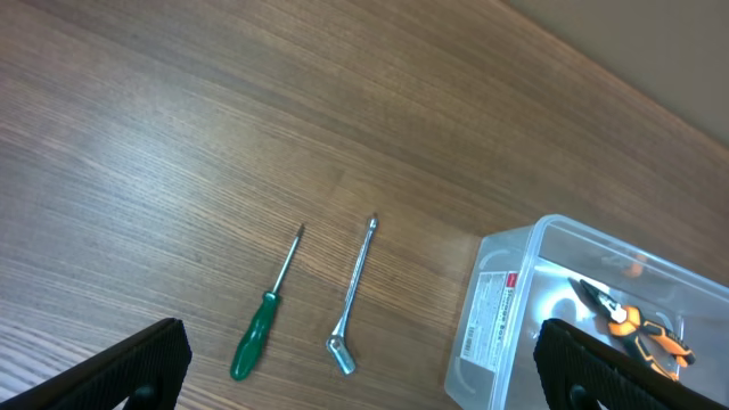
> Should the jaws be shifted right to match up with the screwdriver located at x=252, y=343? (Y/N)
N
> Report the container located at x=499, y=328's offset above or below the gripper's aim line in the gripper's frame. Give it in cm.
14.1 cm down
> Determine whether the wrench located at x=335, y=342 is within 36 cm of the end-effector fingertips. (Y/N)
Y
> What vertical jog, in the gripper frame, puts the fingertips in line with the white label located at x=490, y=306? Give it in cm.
14.3 cm down
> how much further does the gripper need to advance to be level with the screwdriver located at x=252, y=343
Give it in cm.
approx. 15.4 cm
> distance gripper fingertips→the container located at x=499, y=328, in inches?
approx. 9.0 in
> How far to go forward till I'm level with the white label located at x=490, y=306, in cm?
approx. 17.4 cm
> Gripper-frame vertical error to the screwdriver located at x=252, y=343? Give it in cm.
16.5 cm down
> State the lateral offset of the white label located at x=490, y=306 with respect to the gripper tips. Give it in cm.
10.7 cm to the right
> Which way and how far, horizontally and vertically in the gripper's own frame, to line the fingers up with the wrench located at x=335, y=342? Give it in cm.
2.6 cm to the left; 18.0 cm down
